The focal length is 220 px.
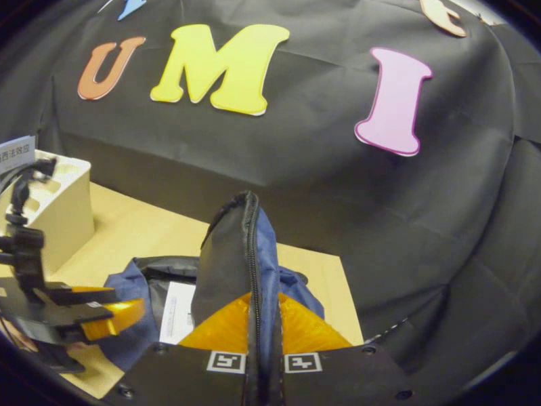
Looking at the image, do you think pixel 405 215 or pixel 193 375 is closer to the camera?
pixel 193 375

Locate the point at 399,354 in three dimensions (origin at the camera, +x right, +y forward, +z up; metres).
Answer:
(0.488, 0.523, -0.617)

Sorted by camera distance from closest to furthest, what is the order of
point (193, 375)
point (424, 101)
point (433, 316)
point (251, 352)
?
point (193, 375)
point (251, 352)
point (424, 101)
point (433, 316)

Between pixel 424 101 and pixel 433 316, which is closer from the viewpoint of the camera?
pixel 424 101

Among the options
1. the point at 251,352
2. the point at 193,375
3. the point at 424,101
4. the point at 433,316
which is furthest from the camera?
the point at 433,316

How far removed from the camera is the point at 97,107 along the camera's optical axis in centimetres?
50.9

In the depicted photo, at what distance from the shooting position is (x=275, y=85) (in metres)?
0.456

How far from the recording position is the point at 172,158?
555 millimetres

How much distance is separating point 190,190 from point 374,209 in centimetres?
48.5

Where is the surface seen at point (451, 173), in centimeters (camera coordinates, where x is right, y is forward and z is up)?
(46.0, 42.6, 9.5)

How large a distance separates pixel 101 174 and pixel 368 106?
85.8 cm

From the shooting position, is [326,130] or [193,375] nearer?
[193,375]

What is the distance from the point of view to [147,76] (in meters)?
0.490

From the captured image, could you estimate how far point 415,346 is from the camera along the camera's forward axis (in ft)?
1.607

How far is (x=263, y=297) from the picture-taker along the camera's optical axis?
12.6 centimetres

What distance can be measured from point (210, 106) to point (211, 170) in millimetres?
187

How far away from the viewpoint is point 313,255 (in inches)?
23.61

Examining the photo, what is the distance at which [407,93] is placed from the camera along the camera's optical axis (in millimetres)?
383

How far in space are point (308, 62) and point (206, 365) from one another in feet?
1.917

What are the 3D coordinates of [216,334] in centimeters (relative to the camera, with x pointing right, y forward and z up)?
(-2.6, 8.9, -7.2)

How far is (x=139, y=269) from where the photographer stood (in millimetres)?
345

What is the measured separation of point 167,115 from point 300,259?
570 millimetres

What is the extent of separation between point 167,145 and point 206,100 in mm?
172
